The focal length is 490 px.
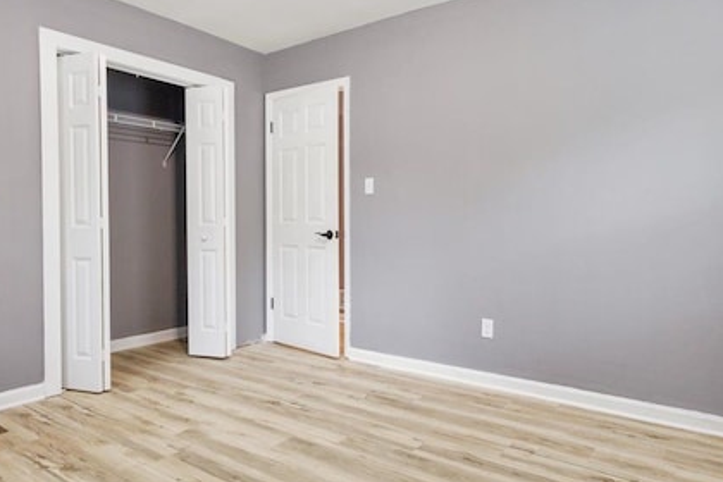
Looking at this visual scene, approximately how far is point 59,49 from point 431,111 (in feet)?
8.00

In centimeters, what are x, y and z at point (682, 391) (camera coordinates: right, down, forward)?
(167, 78, 261)

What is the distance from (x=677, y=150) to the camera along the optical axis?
2575 mm

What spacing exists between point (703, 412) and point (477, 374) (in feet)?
3.99

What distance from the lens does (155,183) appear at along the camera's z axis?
4391 millimetres

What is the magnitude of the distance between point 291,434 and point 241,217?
7.06 ft

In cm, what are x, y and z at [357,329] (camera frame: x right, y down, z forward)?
(-4, 69, 387)

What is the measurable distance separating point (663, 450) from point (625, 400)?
41 centimetres

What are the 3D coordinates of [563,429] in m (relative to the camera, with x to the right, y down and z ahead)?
(1.05, 0.97, 2.60)

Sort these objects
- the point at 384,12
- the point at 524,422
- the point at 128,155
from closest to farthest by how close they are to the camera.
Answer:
the point at 524,422 → the point at 384,12 → the point at 128,155

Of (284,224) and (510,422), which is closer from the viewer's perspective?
(510,422)

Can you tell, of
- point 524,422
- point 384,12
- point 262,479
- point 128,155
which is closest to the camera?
point 262,479

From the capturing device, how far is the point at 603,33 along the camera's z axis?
2.77 meters

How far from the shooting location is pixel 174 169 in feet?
14.9

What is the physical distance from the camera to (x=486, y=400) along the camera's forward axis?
3021 mm

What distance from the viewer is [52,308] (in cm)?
298

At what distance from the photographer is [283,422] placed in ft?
8.70

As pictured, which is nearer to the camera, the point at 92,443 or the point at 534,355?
the point at 92,443

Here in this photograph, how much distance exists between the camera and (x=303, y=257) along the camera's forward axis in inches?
163

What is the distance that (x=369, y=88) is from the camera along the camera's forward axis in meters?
3.73

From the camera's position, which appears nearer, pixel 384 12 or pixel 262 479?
pixel 262 479

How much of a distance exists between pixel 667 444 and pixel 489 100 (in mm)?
2146

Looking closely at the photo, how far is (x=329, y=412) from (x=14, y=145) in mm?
2388
